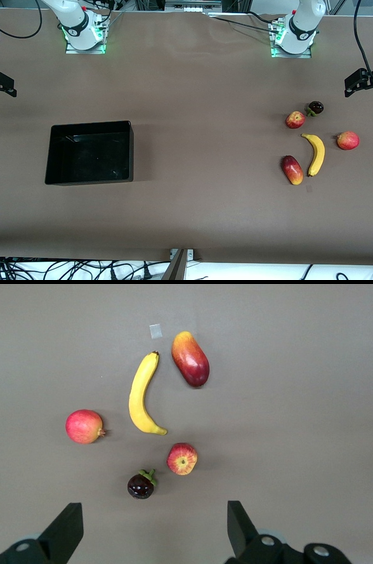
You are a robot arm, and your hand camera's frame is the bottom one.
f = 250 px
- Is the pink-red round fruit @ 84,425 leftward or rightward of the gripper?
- For the pink-red round fruit @ 84,425, it's left.
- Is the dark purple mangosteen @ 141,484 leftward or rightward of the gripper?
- For the dark purple mangosteen @ 141,484, it's left.
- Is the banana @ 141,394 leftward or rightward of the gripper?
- For the banana @ 141,394, it's left.
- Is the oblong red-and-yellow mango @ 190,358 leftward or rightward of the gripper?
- For the oblong red-and-yellow mango @ 190,358, it's right.
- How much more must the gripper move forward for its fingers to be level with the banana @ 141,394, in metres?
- Approximately 0.389 m.
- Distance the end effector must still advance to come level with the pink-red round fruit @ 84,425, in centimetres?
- 35.9 cm ahead.
